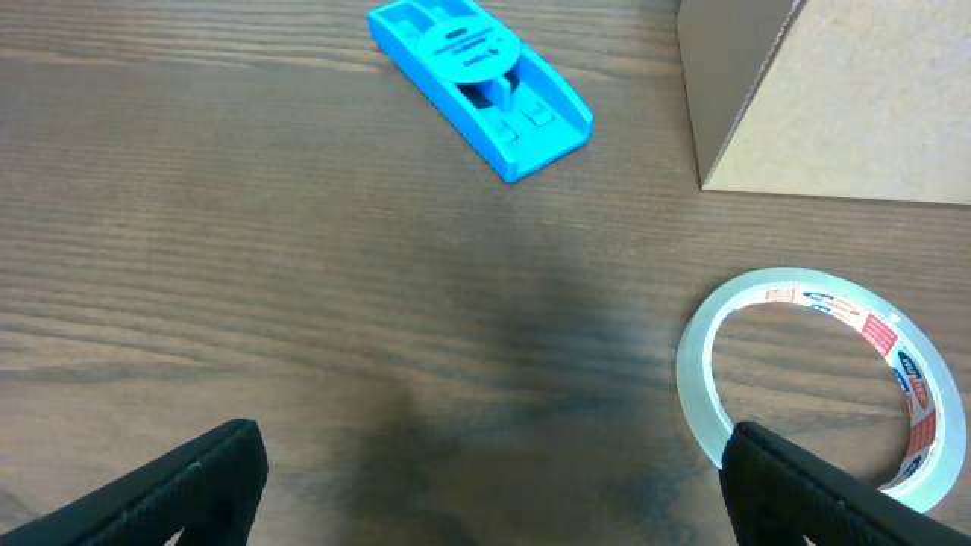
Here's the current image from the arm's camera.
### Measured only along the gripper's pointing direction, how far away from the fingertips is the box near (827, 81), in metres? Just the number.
0.115

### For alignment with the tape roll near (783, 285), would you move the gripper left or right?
right

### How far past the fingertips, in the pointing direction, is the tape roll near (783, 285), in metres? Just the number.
0.103

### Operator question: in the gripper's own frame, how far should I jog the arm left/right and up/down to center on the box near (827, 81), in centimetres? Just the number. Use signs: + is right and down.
[+12.0, -5.8]

